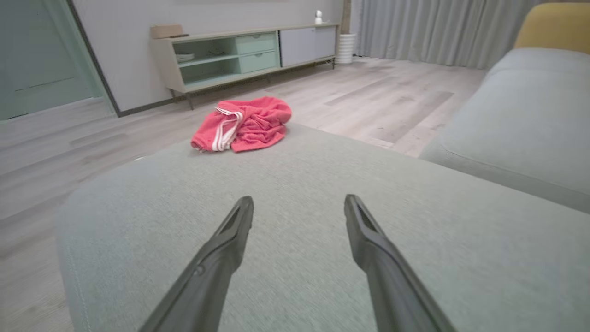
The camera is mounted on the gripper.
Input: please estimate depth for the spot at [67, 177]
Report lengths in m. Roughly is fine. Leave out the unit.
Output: 1.1
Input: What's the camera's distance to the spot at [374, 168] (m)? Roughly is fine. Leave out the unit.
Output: 0.4
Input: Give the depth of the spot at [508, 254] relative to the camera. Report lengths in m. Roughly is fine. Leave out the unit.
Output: 0.2
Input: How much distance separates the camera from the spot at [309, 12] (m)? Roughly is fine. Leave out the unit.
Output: 2.7
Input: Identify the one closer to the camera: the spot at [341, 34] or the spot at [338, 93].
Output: spot at [338, 93]
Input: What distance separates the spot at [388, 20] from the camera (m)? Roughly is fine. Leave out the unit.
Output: 3.2
